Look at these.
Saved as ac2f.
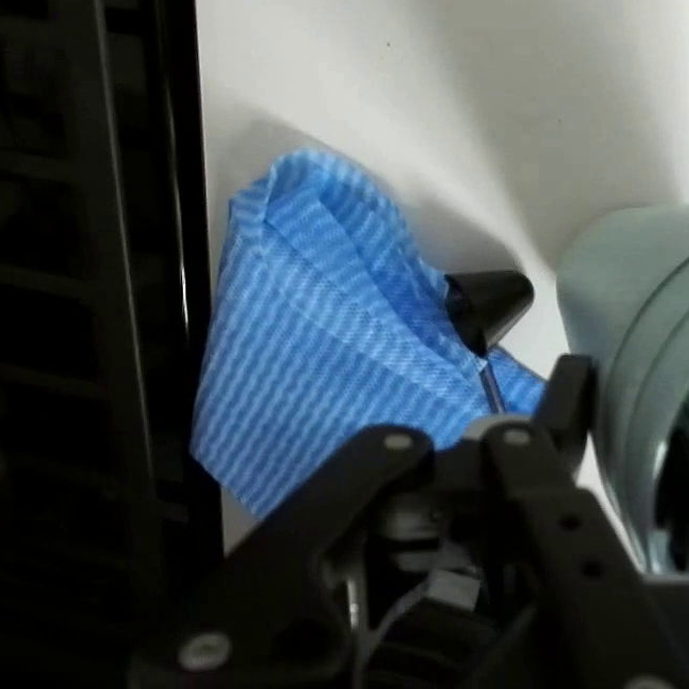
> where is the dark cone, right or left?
Right.
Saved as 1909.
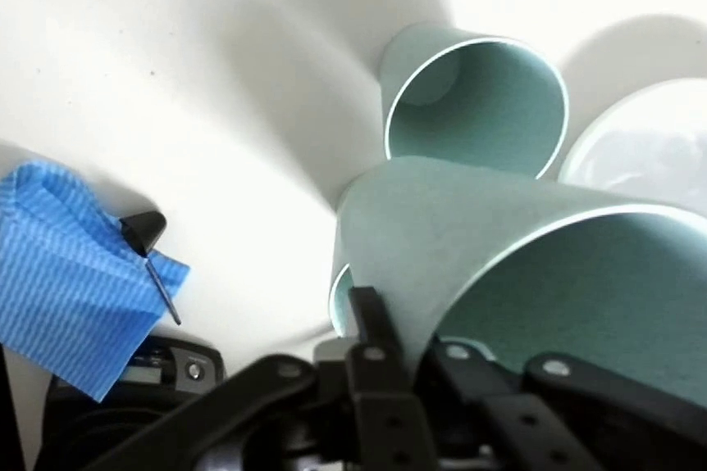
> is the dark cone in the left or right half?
Left.
